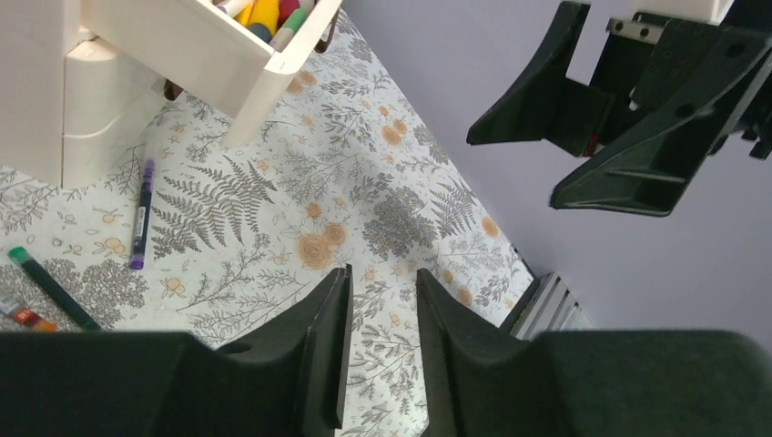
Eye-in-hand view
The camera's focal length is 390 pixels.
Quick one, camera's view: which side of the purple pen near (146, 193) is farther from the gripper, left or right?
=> left
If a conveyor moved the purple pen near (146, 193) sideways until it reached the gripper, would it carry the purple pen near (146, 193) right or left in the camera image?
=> right
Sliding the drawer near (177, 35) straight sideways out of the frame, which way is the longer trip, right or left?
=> right
